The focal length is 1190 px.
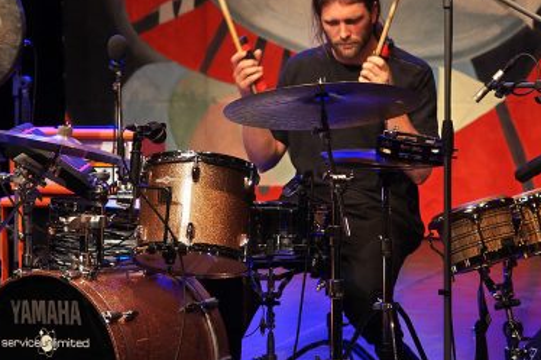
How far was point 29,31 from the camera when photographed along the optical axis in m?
11.1

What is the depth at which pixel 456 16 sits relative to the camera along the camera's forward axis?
9.47 meters

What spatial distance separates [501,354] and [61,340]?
2.63 meters

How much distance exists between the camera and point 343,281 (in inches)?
179

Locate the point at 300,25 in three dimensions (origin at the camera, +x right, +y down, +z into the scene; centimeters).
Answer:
(24, -127, 977)

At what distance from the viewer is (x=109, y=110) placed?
407 inches

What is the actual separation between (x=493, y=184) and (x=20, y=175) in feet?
17.8

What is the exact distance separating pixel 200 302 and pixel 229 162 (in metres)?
0.61

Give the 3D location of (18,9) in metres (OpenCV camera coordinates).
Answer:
(-1.21, -0.82, 5.65)

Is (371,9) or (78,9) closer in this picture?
(371,9)

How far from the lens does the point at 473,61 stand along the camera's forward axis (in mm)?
9540

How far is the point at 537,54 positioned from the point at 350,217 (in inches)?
197

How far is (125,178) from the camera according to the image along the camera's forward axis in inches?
203

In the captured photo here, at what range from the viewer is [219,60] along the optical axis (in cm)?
1003

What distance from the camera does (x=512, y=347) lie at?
466 cm

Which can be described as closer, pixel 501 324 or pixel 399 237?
pixel 399 237

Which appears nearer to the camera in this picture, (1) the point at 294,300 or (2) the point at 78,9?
(1) the point at 294,300

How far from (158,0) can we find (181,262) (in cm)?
605

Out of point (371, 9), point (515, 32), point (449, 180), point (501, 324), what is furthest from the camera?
point (515, 32)

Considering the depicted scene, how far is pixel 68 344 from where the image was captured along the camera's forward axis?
4.34 meters

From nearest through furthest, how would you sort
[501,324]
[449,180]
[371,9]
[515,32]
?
[449,180] < [371,9] < [501,324] < [515,32]

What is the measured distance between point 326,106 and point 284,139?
1083 millimetres

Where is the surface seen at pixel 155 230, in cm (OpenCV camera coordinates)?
(-42, 18, 430)
